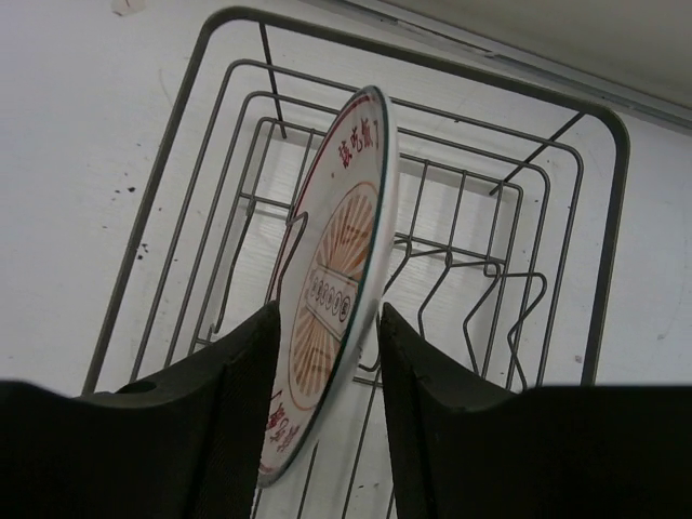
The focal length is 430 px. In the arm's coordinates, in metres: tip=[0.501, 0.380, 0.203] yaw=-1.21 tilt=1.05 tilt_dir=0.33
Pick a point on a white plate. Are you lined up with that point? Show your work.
White plate: pixel (332, 262)
Spot straight below the gripper: (327, 316)
Gap right in the image ≈ 0.002 m
Gap up in the image ≈ 0.025 m
Image right, in the arm's axes = (cos(yaw), sin(yaw)) = (cos(-1.21), sin(-1.21)) = (0.353, -0.936)
Image up, in the arm's axes = (-sin(yaw), cos(yaw)) = (0.936, 0.353)
Move = gap right × image right + gap up × image up = 0.002 × (0.353, -0.936) + 0.025 × (0.936, 0.353) = (0.024, 0.007) m
Goal = tip + move = (0.501, 0.380) + (0.024, 0.007) = (0.525, 0.387) m
Distance to move = √(0.024² + 0.007²) = 0.025 m
Lined up (within 0.02 m)? 0.025 ≥ 0.02, so no
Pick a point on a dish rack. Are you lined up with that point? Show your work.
Dish rack: pixel (487, 303)
Spot straight below the gripper: (327, 316)
Gap right in the image ≈ 0.128 m
Gap up in the image ≈ 0.018 m
Image right, in the arm's axes = (cos(yaw), sin(yaw)) = (cos(-1.21), sin(-1.21)) = (0.353, -0.936)
Image up, in the arm's axes = (-sin(yaw), cos(yaw)) = (0.936, 0.353)
Move = gap right × image right + gap up × image up = 0.128 × (0.353, -0.936) + 0.018 × (0.936, 0.353) = (0.062, -0.113) m
Goal = tip + move = (0.501, 0.380) + (0.062, -0.113) = (0.563, 0.267) m
Distance to move = √(0.062² + (-0.113)²) = 0.129 m
Lined up (within 0.02 m)? 0.129 ≥ 0.02, so no
